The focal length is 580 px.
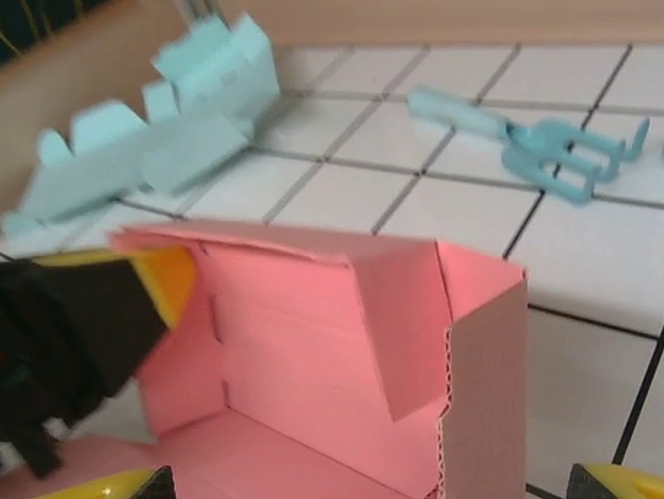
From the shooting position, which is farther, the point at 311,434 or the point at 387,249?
the point at 311,434

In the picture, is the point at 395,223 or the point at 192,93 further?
the point at 192,93

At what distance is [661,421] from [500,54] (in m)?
0.399

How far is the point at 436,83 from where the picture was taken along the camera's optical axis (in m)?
0.546

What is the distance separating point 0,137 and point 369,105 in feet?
1.378

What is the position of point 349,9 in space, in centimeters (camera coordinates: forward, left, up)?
(68.6, -2.1, 27.9)

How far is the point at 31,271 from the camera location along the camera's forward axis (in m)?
0.221

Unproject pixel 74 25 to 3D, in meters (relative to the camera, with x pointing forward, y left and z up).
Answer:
(0.707, 0.304, 0.264)

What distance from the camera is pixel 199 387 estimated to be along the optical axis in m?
0.278

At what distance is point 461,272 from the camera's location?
0.539ft

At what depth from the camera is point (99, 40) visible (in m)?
0.731

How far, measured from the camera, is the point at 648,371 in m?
0.269

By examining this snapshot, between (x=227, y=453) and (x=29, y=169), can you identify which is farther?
(x=29, y=169)

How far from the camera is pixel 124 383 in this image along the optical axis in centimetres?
23.7

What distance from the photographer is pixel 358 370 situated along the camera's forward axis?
0.703ft

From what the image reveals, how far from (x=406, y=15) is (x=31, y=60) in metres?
0.426

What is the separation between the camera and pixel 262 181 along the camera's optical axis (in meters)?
0.519

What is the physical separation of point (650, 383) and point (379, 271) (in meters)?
0.189

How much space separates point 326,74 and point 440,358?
0.521 metres

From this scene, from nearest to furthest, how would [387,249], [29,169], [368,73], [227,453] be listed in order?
1. [387,249]
2. [227,453]
3. [368,73]
4. [29,169]

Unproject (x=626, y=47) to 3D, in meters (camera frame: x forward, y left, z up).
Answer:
(0.486, -0.251, 0.172)

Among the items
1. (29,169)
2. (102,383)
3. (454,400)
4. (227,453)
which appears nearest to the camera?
(454,400)

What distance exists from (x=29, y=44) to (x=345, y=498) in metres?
0.659
